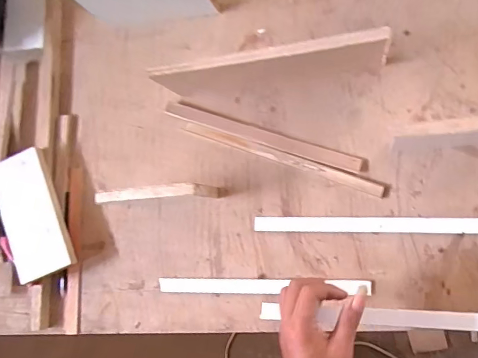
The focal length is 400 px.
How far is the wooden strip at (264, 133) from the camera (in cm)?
61.1
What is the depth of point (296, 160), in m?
0.59
